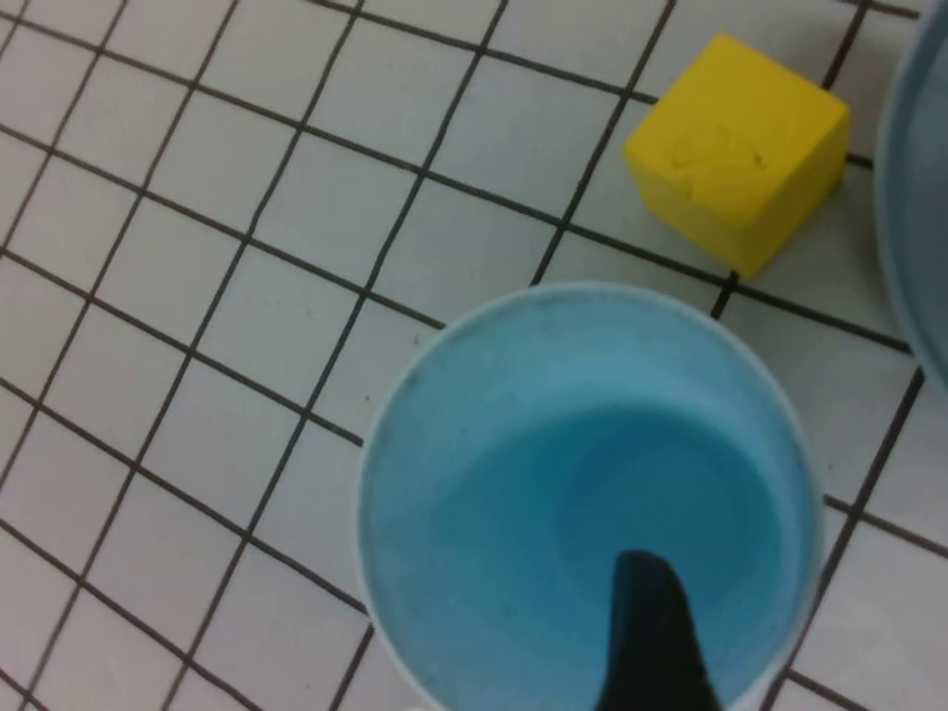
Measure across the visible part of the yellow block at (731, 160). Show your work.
True size ~ 4.6 cm
Opposite edges: (677, 227), (800, 77)
Apparent size = sqrt((800 - 677)**2 + (227 - 77)**2) = 194 px
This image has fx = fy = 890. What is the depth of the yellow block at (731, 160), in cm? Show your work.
Depth = focal length * true size / apparent size = 890 * 4.6 / 194 = 21.1 cm
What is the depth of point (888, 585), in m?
0.203
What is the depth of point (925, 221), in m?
0.203
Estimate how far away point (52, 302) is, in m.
0.308
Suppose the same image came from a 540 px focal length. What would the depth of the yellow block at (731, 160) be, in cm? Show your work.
Depth = focal length * true size / apparent size = 540 * 4.6 / 194 = 12.8 cm
